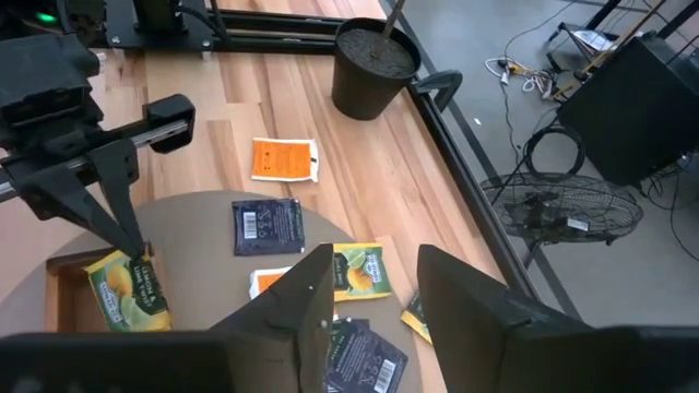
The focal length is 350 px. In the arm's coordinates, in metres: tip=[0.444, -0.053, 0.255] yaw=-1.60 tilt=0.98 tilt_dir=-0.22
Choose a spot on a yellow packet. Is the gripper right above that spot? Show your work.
Yellow packet: pixel (125, 284)
Where the gripper would land: (282, 375)
Gap right in the image ≈ -0.130 m
Gap up in the image ≈ 0.048 m
Image right, in the arm's axes = (cos(yaw), sin(yaw)) = (cos(-1.60), sin(-1.60)) = (-0.029, -1.000)
Image up, in the arm's axes = (-sin(yaw), cos(yaw)) = (1.000, -0.029)
Move = gap right · image right + gap up · image up = -0.130 · (-0.029, -1.000) + 0.048 · (1.000, -0.029) = (0.052, 0.129) m
Target = tip + move = (0.444, -0.053) + (0.052, 0.129) = (0.496, 0.076) m
Length of the move = √(0.052² + 0.129²) = 0.139 m
Lined up (within 0.02 m)? 0.139 ≥ 0.02, so no
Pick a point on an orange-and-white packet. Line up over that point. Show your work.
Orange-and-white packet: pixel (285, 157)
Where the gripper would land: (282, 375)
Gap right in the image ≈ -0.021 m
Gap up in the image ≈ 0.245 m
Image right, in the arm's axes = (cos(yaw), sin(yaw)) = (cos(-1.60), sin(-1.60)) = (-0.029, -1.000)
Image up, in the arm's axes = (-sin(yaw), cos(yaw)) = (1.000, -0.029)
Move = gap right · image right + gap up · image up = -0.021 · (-0.029, -1.000) + 0.245 · (1.000, -0.029) = (0.246, 0.014) m
Target = tip + move = (0.444, -0.053) + (0.246, 0.014) = (0.690, -0.039) m
Length of the move = √(0.246² + 0.014²) = 0.246 m
Lined up before moving (within 0.02 m)? 0.246 ≥ 0.02, so no
